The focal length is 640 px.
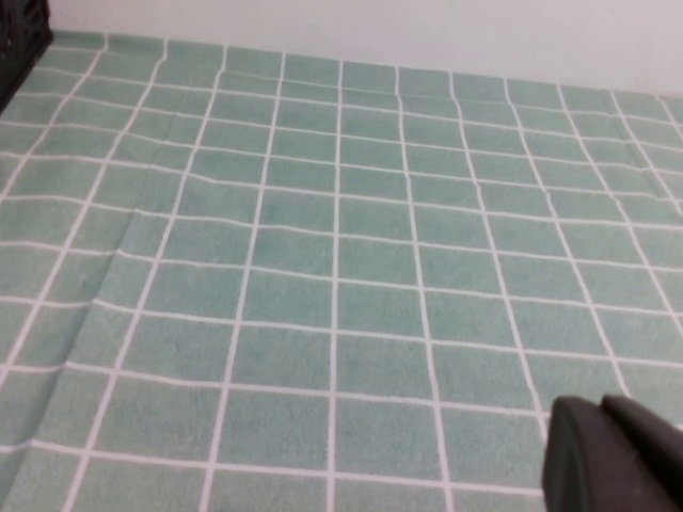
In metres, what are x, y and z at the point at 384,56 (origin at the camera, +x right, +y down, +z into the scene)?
(0.046, -0.184, 0.572)

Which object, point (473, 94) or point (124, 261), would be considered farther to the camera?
point (473, 94)

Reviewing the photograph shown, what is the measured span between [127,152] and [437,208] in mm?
204

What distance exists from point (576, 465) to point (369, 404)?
0.21 meters

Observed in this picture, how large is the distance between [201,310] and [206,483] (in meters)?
0.10

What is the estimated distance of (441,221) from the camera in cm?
41.5

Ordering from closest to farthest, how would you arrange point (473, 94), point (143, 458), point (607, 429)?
point (607, 429) < point (143, 458) < point (473, 94)

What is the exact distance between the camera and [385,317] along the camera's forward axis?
342 mm

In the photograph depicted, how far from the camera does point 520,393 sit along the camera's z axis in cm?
31.7

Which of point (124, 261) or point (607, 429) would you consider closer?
point (607, 429)

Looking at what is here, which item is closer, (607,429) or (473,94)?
(607,429)

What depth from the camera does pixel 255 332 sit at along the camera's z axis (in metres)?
0.32

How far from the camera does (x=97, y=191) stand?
0.38 metres

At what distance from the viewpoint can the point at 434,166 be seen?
464mm

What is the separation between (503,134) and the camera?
1.682 ft

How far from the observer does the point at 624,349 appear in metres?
0.35

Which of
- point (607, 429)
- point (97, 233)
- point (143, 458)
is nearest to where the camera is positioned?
point (607, 429)

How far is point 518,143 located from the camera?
0.51 meters

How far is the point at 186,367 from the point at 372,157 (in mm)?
227

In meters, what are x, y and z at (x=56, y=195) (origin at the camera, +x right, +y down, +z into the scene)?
(-0.159, -0.039, 0.375)

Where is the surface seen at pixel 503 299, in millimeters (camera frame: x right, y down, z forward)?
(97, 20, 368)

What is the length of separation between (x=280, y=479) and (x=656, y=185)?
1.246ft

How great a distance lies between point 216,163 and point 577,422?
0.36 meters
